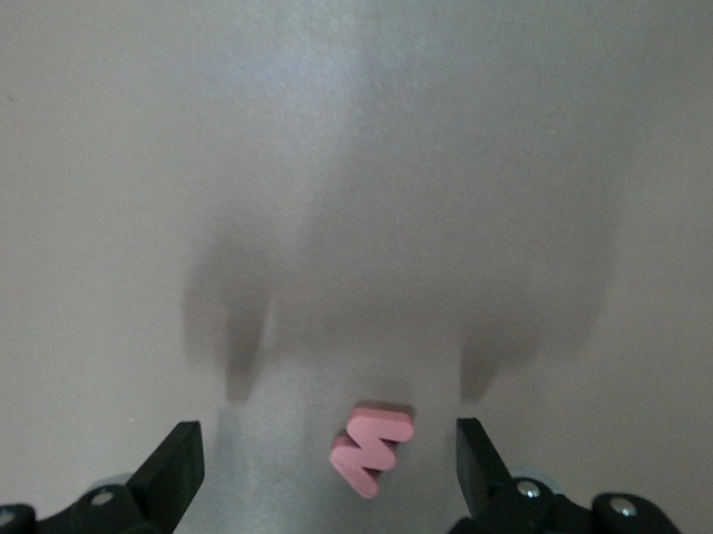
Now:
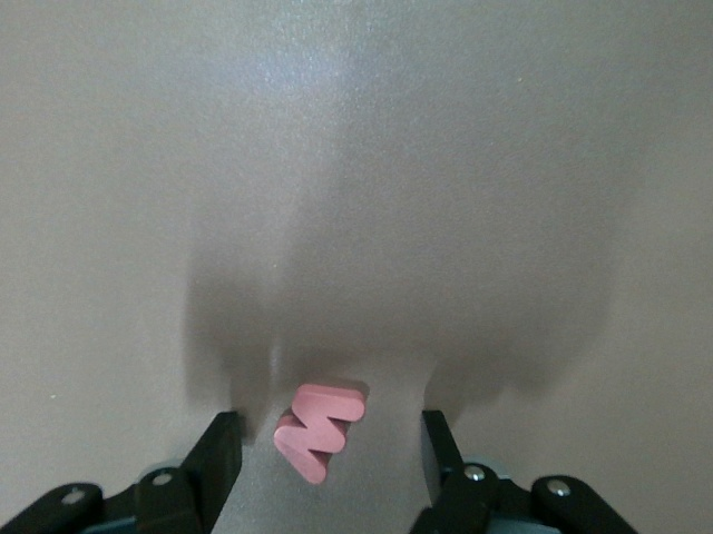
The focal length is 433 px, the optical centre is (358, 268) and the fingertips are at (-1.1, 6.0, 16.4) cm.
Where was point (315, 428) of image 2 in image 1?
[369, 448]
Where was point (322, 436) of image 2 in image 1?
[375, 456]
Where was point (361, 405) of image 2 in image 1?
[409, 427]
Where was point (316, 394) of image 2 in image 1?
[369, 418]
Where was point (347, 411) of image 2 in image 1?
[396, 432]
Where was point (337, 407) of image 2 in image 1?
[387, 429]
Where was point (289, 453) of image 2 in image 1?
[344, 471]
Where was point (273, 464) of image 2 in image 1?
[328, 480]
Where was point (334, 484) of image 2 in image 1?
[383, 497]
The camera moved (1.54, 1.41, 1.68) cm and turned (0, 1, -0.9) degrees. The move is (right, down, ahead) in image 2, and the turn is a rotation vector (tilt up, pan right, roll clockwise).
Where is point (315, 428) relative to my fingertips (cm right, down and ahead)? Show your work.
In image 1: (369, 448)
Lens distortion: small
Without the rotation = (369, 448) rotated by (0, -1, 0.9) degrees = (359, 448)
Parallax in x = 359 - 315 = 44 px
Pixels from centre = 359 - 358 = 1 px
Depth = (focal length * move right - pixels from centre * move ahead) / parallax = (433 * 1.54 - 1 * 1.68) / 44 = (666.82 - 1.68) / 44 = 665.14 / 44 = 15.1 cm
Right of the camera = (x - centre x) * depth / focal length = (315 - 358) * 15.1 / 433 = -1.5 cm
Down from the camera = (y - centre y) * depth / focal length = (428 - 268) * 15.1 / 433 = 5.6 cm
From the fingertips = (right, down, depth) - fingertips = (-1.5, 5.6, 15.1) - (-1.1, 6.0, 16.4) = (-0.4, -0.4, -1.3) cm
Between the fingers? yes
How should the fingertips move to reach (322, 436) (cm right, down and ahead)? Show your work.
In image 1: (375, 456)
Lens distortion: small
Without the rotation = (375, 456) rotated by (0, -1, 0.9) degrees = (364, 456)
Parallax in x = 364 - 322 = 42 px
Pixels from centre = 364 - 358 = 6 px
Depth = (focal length * move right - pixels from centre * move ahead) / parallax = (433 * 1.54 - 6 * 1.68) / 42 = (666.82 - 10.08) / 42 = 656.74 / 42 = 15.6 cm
Right of the camera = (x - centre x) * depth / focal length = (322 - 358) * 15.6 / 433 = -1.3 cm
Down from the camera = (y - centre y) * depth / focal length = (436 - 268) * 15.6 / 433 = 6.1 cm
From the fingertips = (right, down, depth) - fingertips = (-1.3, 6.1, 15.6) - (-1.1, 6.0, 16.4) = (-0.2, 0.1, -0.8) cm
Between the fingers? yes
